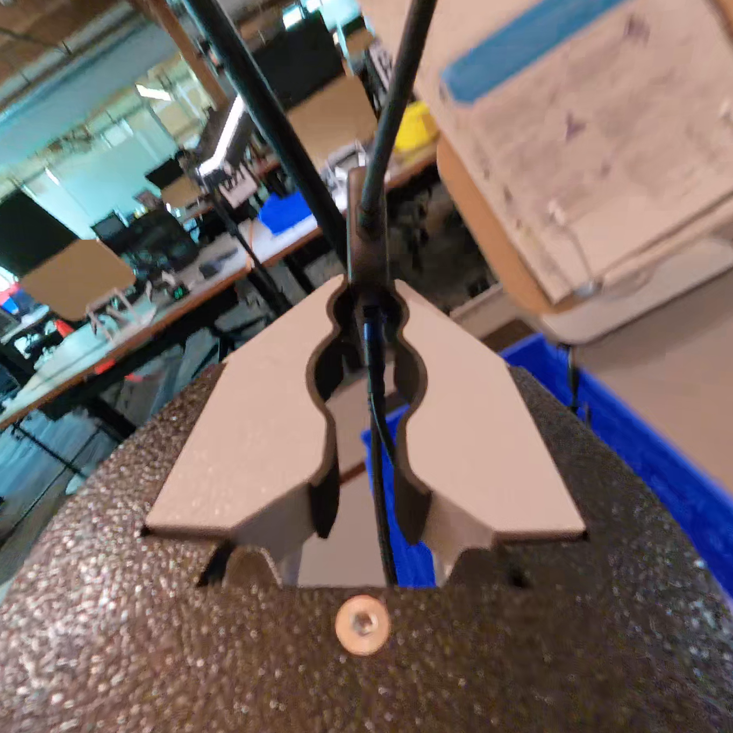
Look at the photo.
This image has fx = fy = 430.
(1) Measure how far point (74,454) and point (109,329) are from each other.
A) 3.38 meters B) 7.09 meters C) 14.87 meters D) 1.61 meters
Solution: D) 1.61 meters
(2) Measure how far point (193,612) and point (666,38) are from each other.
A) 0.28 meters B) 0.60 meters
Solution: B) 0.60 meters
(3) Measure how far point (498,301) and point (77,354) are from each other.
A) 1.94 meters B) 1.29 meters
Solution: A) 1.94 meters
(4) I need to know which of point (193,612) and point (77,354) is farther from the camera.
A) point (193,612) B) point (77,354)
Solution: B) point (77,354)
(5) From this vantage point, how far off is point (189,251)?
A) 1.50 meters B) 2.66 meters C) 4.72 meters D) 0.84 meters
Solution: B) 2.66 meters
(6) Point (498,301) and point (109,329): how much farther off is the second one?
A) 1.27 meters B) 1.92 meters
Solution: A) 1.27 meters
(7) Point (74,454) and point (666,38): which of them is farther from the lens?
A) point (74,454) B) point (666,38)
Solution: A) point (74,454)
